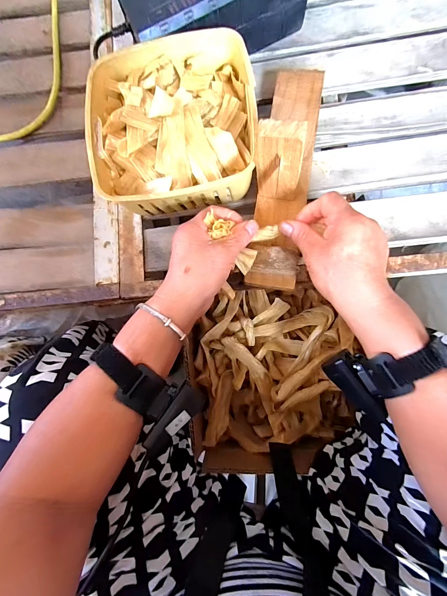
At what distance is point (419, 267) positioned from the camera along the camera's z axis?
12.89 inches

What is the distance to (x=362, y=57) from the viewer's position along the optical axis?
368 millimetres

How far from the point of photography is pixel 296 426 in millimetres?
480

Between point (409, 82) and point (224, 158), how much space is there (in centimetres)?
28.1

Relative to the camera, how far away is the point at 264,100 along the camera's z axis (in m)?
0.38

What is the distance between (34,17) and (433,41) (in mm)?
576

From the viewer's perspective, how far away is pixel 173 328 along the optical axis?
254 mm

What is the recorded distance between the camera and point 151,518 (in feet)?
0.99

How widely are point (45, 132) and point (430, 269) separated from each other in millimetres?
552

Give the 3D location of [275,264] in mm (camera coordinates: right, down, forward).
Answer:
(58, -38, 311)

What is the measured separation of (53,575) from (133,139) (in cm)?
37.8

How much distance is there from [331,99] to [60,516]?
0.54 m

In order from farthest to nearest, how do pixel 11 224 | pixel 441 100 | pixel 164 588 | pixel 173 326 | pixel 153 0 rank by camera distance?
pixel 11 224 > pixel 441 100 > pixel 153 0 > pixel 164 588 > pixel 173 326

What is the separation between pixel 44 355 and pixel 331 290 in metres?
0.31

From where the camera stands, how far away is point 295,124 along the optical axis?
236 mm

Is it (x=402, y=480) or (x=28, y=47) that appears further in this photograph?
(x=28, y=47)

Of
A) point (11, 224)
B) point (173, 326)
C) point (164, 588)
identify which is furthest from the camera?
point (11, 224)

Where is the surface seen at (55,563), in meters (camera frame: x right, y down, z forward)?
(-0.115, 0.182, 0.190)

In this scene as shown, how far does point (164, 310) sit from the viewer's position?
0.832 ft

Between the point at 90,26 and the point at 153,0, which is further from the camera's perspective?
the point at 90,26

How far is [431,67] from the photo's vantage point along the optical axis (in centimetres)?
35.9

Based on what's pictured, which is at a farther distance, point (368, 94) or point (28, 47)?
point (28, 47)

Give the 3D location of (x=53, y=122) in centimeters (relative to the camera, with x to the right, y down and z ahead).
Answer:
(-24.8, -25.6, 40.4)
